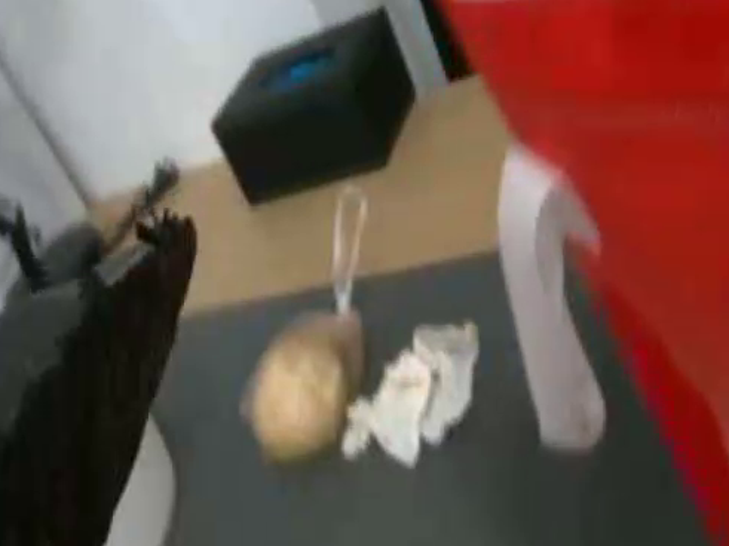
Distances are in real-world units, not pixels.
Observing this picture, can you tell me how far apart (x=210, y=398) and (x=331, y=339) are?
16.3cm

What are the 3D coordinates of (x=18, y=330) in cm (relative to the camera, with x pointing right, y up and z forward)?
(-4.2, -0.5, 9.4)

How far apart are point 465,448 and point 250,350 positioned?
270 millimetres

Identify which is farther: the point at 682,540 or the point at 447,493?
the point at 447,493

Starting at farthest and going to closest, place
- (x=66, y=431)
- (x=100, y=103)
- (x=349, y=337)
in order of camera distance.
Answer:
(x=100, y=103), (x=349, y=337), (x=66, y=431)

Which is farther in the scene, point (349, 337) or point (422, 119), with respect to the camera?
point (422, 119)

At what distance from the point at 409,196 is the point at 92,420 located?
655mm

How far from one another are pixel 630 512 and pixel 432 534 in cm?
12.6

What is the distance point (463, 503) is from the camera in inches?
18.45

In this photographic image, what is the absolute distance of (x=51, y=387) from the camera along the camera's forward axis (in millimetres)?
87

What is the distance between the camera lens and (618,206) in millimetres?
183

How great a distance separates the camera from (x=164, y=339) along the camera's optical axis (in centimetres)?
11.5

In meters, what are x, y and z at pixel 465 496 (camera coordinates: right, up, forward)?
(0.067, -0.110, 0.471)

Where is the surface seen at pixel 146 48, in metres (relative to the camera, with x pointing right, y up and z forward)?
(-0.300, 0.235, 1.028)

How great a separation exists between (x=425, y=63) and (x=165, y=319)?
1010mm

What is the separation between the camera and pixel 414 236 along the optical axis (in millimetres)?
687

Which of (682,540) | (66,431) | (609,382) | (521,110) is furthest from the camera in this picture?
(609,382)

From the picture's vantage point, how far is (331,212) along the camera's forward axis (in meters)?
0.804

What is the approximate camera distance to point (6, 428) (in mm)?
80

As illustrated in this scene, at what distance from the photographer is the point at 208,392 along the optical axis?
0.684 metres

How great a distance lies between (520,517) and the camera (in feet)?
1.450

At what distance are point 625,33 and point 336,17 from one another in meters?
0.818
